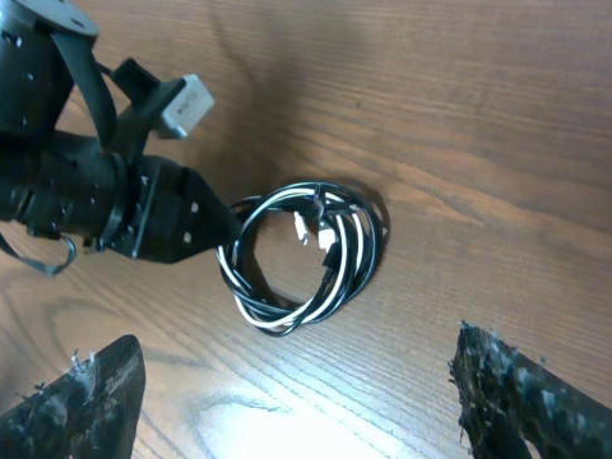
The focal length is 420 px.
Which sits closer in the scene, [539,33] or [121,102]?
[539,33]

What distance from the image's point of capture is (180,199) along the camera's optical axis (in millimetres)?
267

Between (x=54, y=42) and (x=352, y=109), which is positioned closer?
(x=54, y=42)

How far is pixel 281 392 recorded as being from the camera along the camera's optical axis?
0.326 metres

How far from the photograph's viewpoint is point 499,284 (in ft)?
0.954

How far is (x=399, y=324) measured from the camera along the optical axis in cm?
30.8

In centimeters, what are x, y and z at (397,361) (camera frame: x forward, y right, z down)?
(30.3, 6.6, 9.6)

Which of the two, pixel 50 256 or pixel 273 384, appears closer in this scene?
pixel 273 384

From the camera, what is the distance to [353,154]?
35.1 centimetres

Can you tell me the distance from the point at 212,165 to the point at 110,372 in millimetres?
339

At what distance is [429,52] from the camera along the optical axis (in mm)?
349

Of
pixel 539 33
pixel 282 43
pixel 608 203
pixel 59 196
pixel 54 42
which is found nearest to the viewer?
pixel 54 42

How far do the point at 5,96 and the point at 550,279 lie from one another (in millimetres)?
334

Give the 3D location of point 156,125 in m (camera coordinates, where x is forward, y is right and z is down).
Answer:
(0.270, -0.099, -0.069)

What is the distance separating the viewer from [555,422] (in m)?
0.063

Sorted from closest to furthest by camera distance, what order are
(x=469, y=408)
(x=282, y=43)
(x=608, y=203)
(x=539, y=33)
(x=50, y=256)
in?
(x=469, y=408), (x=608, y=203), (x=539, y=33), (x=282, y=43), (x=50, y=256)

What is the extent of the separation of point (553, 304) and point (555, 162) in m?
0.099

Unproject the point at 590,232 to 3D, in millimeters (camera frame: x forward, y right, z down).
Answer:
(280, 189, 2)

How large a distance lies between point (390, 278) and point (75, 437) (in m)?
0.269

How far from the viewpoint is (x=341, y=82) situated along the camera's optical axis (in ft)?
1.221

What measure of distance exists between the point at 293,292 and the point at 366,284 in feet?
0.199

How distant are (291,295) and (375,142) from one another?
14.5 cm

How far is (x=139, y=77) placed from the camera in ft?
0.920
